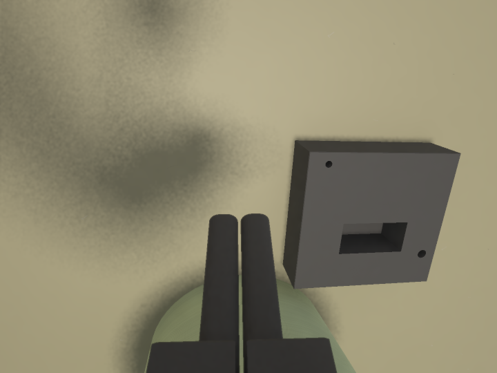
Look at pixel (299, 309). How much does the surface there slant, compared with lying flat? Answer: 86°
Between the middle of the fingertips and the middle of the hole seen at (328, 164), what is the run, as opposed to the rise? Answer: 90 millimeters
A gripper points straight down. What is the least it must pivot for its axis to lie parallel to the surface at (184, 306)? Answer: 4°
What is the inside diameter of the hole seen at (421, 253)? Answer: 8 millimeters
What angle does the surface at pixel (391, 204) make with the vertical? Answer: 90°
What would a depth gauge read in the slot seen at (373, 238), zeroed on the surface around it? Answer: 36 millimeters
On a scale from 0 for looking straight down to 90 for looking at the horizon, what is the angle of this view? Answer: 22°
